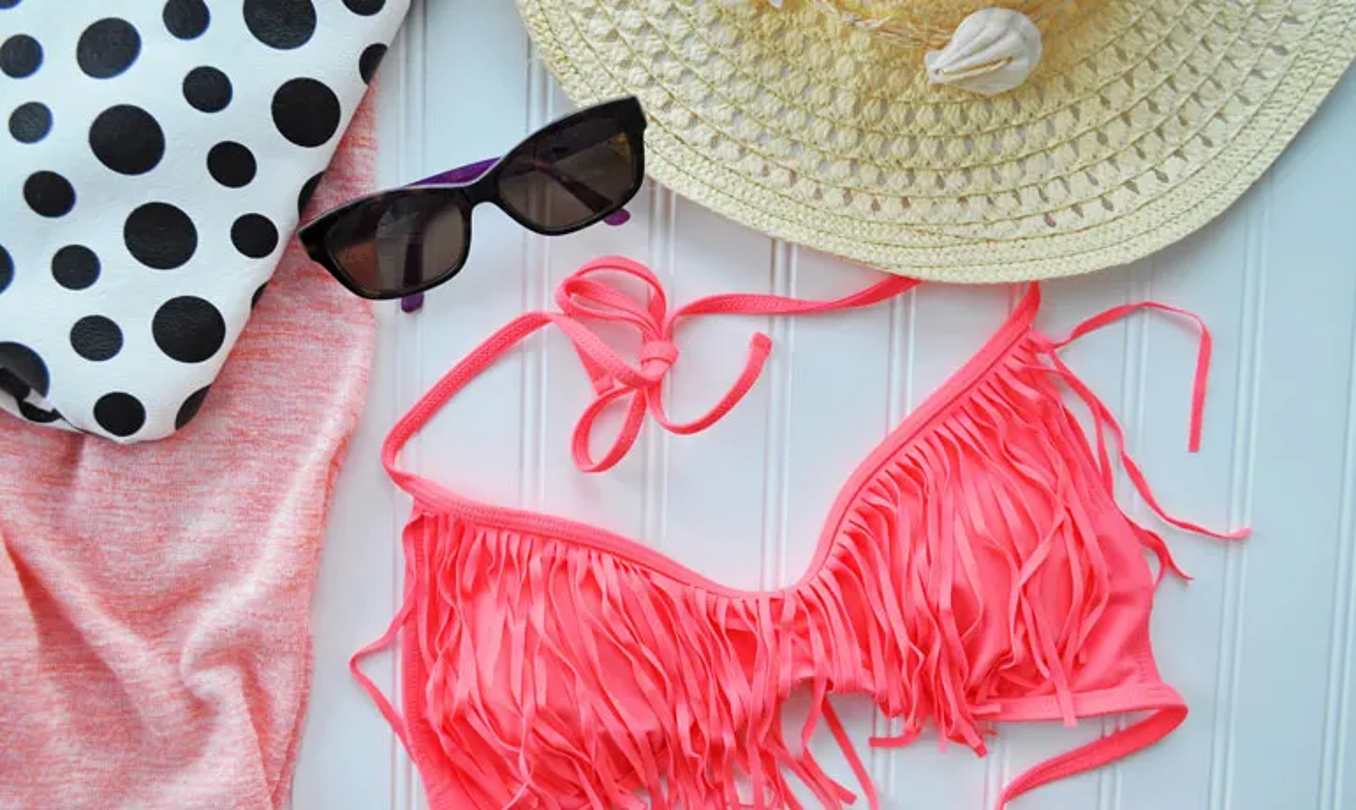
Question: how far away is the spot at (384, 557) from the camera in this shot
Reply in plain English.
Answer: 0.614 m.

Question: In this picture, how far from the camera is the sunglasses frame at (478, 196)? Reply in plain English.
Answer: Approximately 0.568 m.

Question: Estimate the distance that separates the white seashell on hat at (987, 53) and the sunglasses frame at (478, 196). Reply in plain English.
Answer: Best guess: 0.208 m.

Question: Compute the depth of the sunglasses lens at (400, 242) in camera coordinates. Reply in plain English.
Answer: Depth: 0.569 m.

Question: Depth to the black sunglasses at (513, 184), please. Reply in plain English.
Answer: Somewhere near 0.570 m.

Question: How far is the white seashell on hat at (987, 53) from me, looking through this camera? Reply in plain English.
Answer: I'd estimate 0.558 m.

